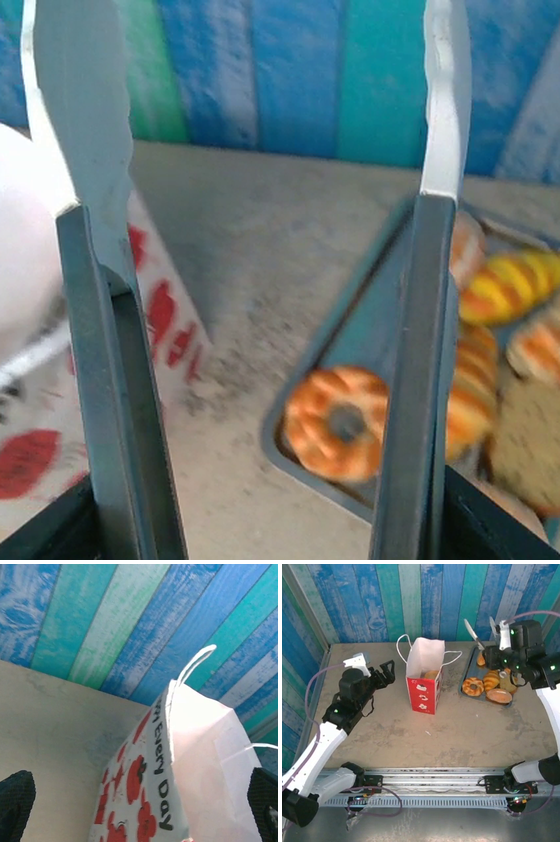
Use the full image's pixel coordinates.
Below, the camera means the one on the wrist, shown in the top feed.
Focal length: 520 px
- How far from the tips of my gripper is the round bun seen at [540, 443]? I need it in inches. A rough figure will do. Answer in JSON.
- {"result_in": 17}
